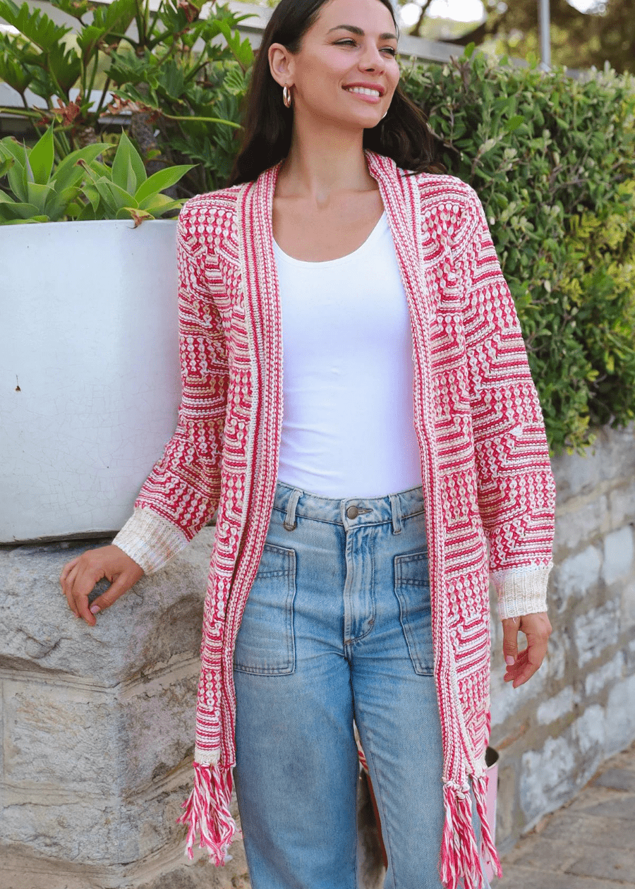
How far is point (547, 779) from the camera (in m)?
3.547
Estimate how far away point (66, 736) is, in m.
1.976
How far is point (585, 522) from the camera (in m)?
3.639
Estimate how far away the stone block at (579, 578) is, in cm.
363.1
